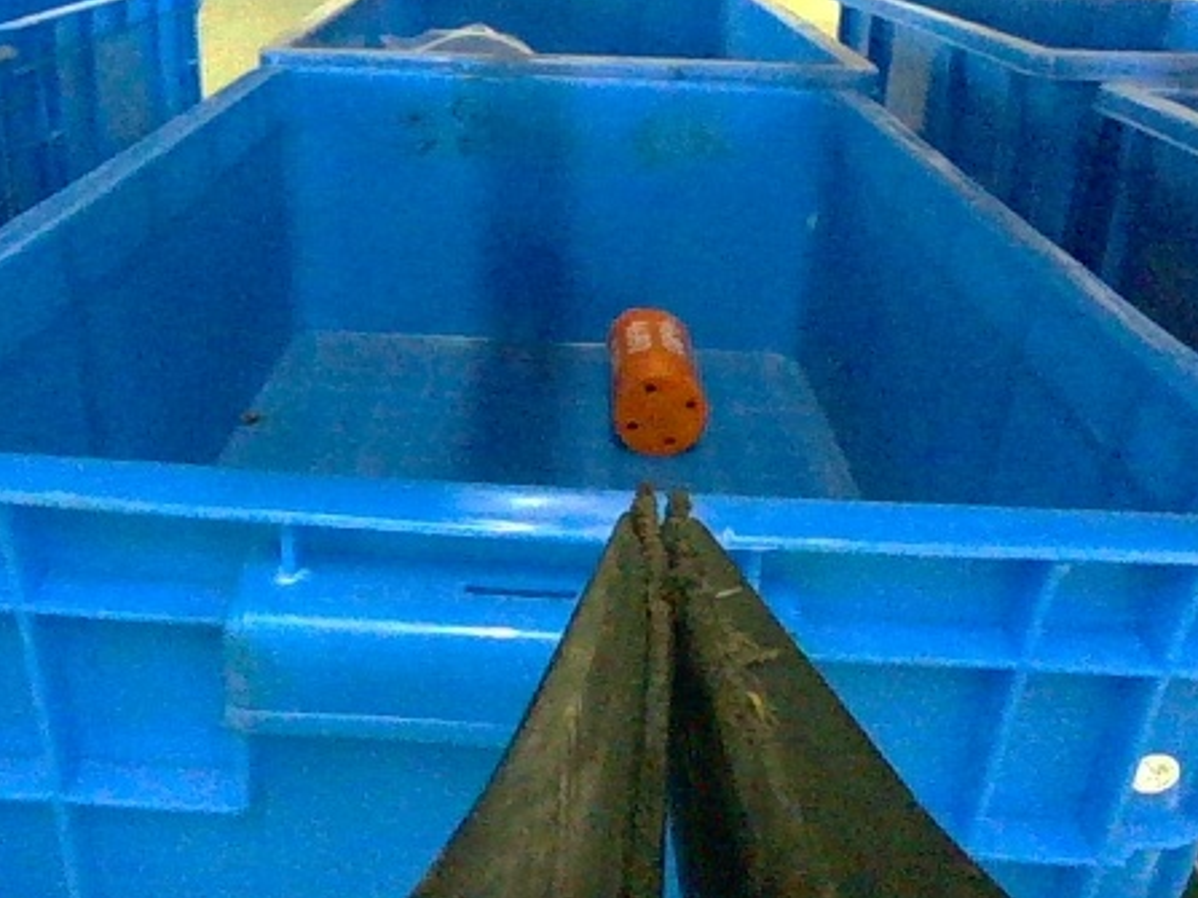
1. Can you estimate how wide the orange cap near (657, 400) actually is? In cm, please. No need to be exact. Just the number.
4
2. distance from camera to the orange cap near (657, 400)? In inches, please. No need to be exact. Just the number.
20
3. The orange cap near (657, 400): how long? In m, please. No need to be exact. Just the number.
0.07
